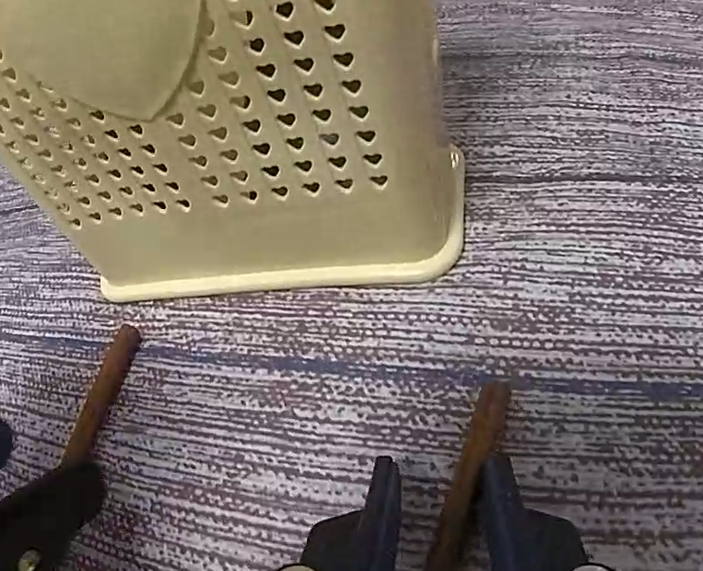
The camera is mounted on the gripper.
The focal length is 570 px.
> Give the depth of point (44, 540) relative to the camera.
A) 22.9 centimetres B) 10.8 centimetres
B
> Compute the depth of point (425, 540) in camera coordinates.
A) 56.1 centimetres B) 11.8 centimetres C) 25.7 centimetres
B
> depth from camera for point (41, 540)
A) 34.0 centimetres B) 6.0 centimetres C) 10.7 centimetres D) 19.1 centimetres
C
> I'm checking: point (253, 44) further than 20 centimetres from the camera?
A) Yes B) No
B
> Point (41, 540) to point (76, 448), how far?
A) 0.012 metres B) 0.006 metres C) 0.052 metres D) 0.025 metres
C
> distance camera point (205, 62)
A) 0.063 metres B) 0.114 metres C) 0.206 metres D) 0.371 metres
B
